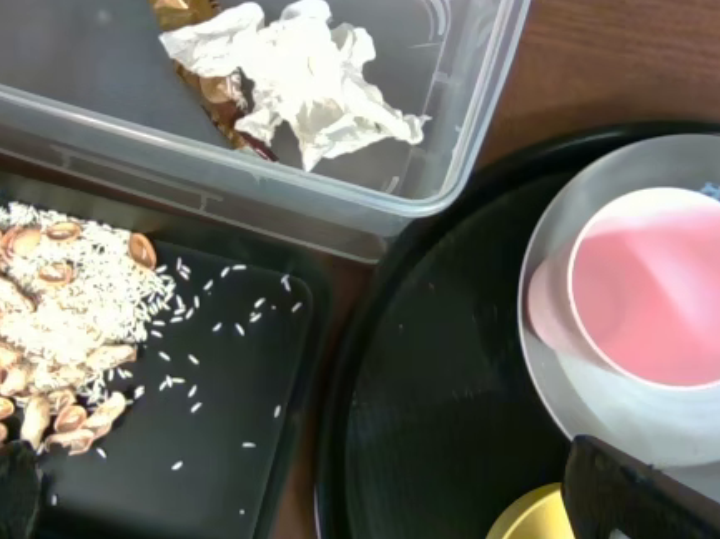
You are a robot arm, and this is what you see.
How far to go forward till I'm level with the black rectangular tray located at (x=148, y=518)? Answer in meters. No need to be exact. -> 0.13 meters
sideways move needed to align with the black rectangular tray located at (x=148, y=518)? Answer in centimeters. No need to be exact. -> left 8 centimeters
